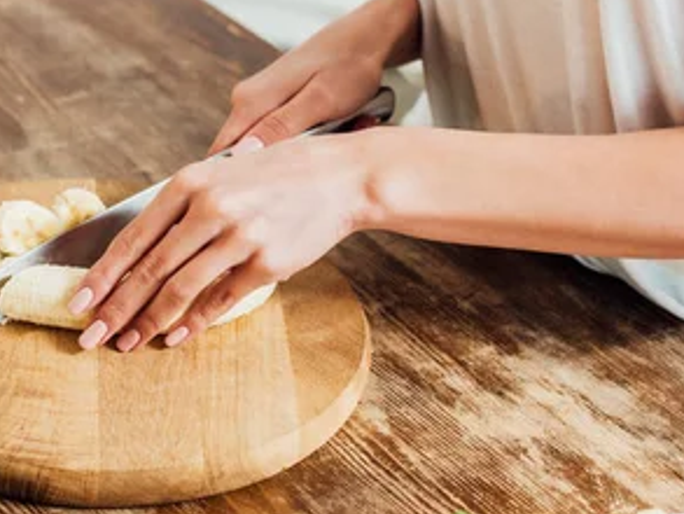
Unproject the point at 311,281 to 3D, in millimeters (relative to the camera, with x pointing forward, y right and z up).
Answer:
(1266, -24, -20)

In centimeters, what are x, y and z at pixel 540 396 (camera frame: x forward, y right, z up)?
(122, 15, -11)

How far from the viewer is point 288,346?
1.18m

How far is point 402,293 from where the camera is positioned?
4.35 ft

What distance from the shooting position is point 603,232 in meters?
1.23

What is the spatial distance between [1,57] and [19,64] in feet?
0.08

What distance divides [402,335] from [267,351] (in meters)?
0.14

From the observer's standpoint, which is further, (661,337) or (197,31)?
(197,31)

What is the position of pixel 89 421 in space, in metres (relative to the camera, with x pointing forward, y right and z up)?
(1.07, -0.17, -0.11)

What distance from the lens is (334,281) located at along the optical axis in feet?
4.15

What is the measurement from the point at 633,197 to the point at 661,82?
0.13 m

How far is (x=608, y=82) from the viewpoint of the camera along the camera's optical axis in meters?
1.33

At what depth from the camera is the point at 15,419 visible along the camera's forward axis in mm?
1065

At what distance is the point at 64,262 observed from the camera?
1234 mm

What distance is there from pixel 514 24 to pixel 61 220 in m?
0.44

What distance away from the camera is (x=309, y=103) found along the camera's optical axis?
1.42 metres

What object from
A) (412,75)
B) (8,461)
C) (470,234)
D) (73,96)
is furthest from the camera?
(412,75)

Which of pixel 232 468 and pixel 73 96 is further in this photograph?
pixel 73 96

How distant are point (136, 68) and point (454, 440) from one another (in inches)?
25.3

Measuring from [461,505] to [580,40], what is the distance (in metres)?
0.44

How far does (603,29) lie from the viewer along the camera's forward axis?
1.29 m

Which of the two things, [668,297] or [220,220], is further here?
[668,297]

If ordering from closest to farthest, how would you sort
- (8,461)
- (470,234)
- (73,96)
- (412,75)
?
(8,461) < (470,234) < (73,96) < (412,75)
